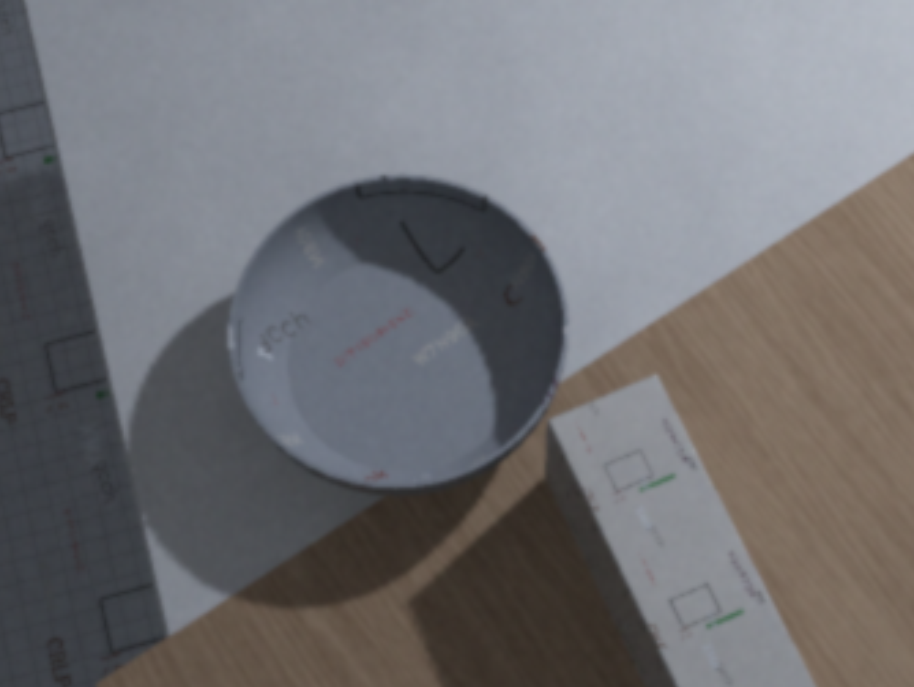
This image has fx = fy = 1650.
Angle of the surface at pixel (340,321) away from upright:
90 degrees
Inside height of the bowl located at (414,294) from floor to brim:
34 mm
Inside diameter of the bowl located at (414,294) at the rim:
125 mm
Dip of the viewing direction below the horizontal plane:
67 degrees
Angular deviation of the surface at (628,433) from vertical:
90 degrees
